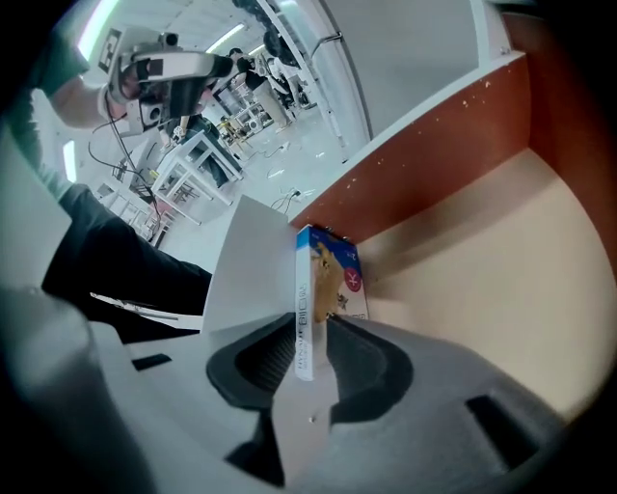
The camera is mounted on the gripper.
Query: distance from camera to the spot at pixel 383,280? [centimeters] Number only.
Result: 14.6
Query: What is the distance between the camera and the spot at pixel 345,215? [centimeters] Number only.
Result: 14.2
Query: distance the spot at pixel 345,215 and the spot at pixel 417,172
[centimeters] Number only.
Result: 7.6
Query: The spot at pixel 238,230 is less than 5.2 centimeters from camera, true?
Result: no
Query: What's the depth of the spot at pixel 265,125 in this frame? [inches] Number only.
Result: 123.4
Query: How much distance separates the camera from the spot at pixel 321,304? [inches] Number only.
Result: 4.7
